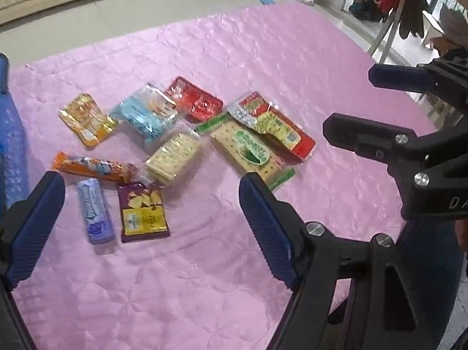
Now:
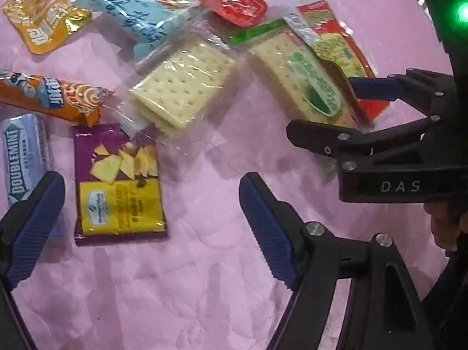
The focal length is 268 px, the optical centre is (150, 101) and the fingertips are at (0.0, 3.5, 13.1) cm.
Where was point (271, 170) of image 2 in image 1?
[224, 199]
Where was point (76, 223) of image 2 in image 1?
[122, 230]
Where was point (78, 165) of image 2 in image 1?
[121, 202]
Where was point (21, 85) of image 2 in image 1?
[87, 163]
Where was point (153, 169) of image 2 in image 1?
[159, 201]
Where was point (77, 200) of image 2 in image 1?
[122, 219]
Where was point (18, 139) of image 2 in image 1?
[89, 191]
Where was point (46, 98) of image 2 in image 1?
[102, 170]
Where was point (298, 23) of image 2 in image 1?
[241, 114]
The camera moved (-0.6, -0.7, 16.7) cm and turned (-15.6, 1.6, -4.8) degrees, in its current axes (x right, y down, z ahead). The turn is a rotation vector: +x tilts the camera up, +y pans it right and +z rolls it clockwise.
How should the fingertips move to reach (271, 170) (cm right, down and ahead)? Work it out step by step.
Match in image 1: (224, 199)
Lens distortion: large, but it has little effect on this depth
Corrected for the turn = (224, 199) rotated by (15.6, -1.6, 4.8) degrees = (207, 127)
Parallax in x = 207 − 271 = -64 px
Pixels from centre = 207 − 150 = 57 px
Depth = (focal length × move right − pixels from centre × move ahead) / parallax = (268 × (-0.6) − 57 × 16.7) / (-64) = (-160.8 − 951.9) / (-64) = -1112.7 / (-64) = 17.4 cm
Right of the camera ≈ 8.6 cm
Down from the camera ≈ 4.9 cm
Offset = (right, down, depth) − fingertips = (8.6, 4.9, 17.4) − (0.0, 3.5, 13.1) = (8.6, 1.4, 4.3) cm
Between the fingers? no
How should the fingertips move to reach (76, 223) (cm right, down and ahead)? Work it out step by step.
Match in image 1: (122, 230)
Lens distortion: too large to triangulate
Depth ≈ 14.1 cm
Right of the camera ≈ -4.3 cm
Down from the camera ≈ 7.2 cm
Offset = (right, down, depth) − fingertips = (-4.3, 7.2, 14.1) − (0.0, 3.5, 13.1) = (-4.3, 3.7, 1.0) cm
Between the fingers? no
